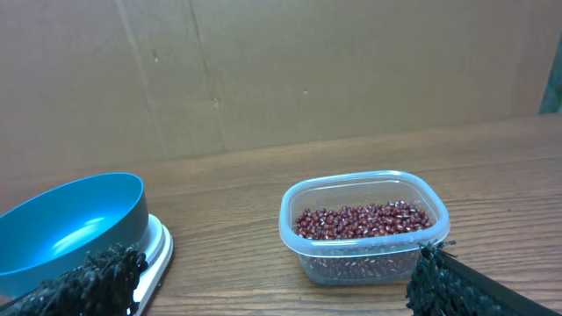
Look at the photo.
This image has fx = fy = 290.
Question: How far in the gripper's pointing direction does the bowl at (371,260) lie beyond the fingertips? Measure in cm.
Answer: I'd say 12.4 cm.

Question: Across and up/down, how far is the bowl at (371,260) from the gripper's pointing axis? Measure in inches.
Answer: Move the gripper 3.3 in right and 4.8 in down.

